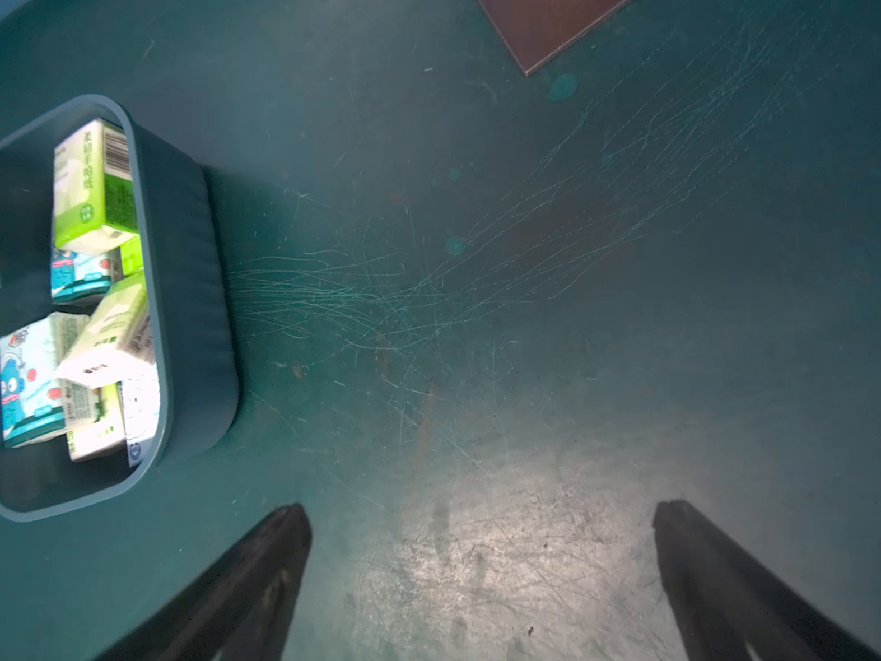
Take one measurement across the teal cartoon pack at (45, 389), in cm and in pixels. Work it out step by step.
Physical size ≈ 7.5 cm
Edge pixels: (38, 321), (51, 437)
Size in the image = √((51 - 38)² + (437 - 321)²) = 117 px
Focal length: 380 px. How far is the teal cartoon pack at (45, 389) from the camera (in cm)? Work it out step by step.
Depth = focal length · physical size / size in the image = 380 · 7.5 / 117 = 24.4 cm
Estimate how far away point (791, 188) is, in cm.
21.3
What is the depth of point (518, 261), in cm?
24.4
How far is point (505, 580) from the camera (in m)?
0.226
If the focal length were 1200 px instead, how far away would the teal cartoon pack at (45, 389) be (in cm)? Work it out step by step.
Depth = focal length · physical size / size in the image = 1200 · 7.5 / 117 = 76.9 cm
